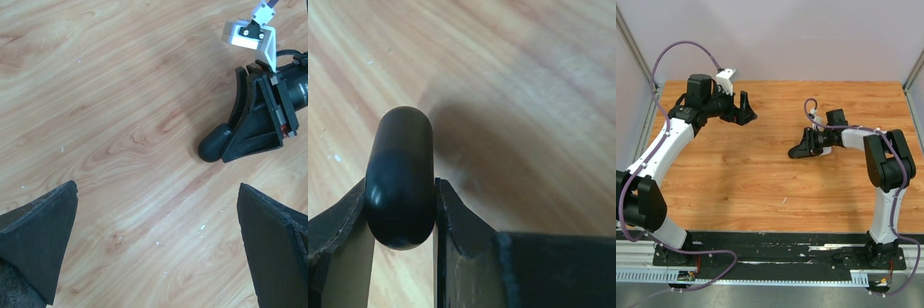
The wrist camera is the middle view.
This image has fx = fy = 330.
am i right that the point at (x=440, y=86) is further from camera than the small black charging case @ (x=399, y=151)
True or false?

True

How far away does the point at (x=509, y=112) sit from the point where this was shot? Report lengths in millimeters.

129

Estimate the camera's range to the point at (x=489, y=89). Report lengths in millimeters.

133

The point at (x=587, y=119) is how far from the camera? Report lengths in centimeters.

11.1

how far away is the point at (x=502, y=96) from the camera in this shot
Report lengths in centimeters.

13.0

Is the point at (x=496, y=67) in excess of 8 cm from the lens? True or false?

True

